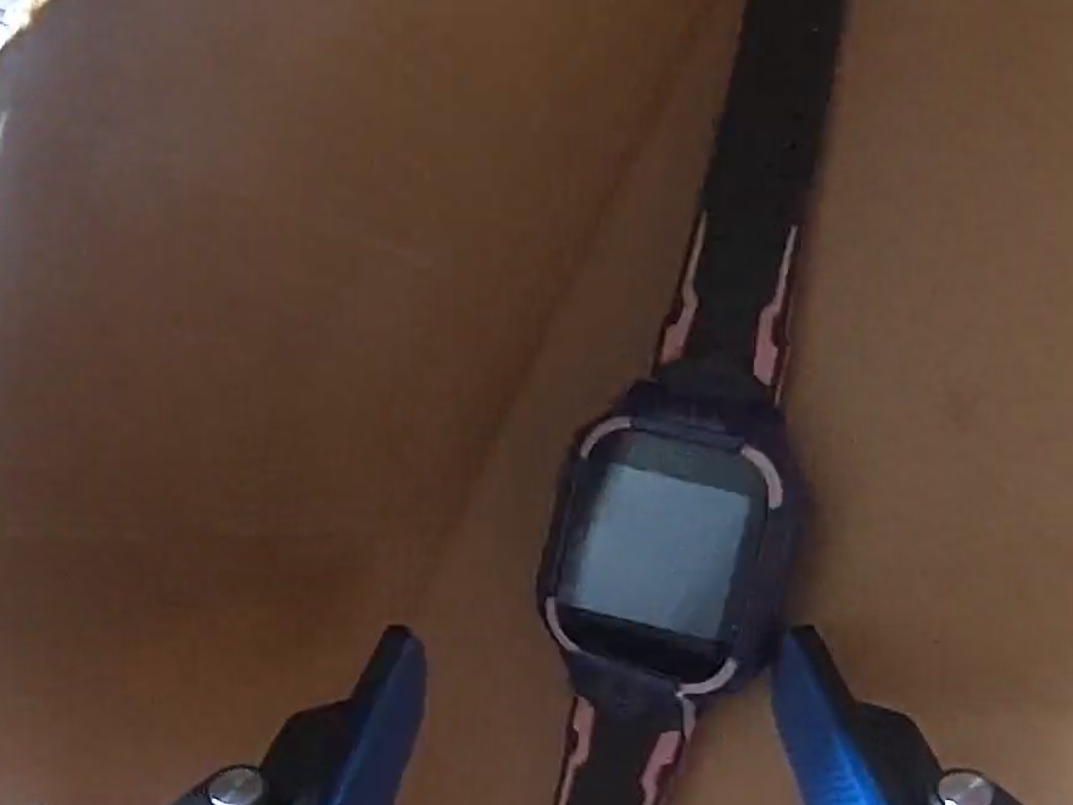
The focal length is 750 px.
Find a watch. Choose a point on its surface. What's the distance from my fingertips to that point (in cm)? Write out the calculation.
Where the fingertips would meet: pixel (589, 651), depth: about 13.1 cm
Watch: pixel (680, 498), depth: about 11.8 cm
Forward = object depth - fingertip depth = 11.8 - 13.1 = -1.3 cm
Right of the fingertips: about 1.4 cm
Down from the fingertips: about -2.8 cm
Straight-line distance = sqrt(forward^2 + right^2 + down^2) = sqrt((-1.3)^2 + 1.4^2 + (-2.8)^2) = 3.4 cm
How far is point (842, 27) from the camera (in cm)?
13.0
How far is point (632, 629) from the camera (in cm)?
11.8
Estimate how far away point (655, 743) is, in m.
0.127
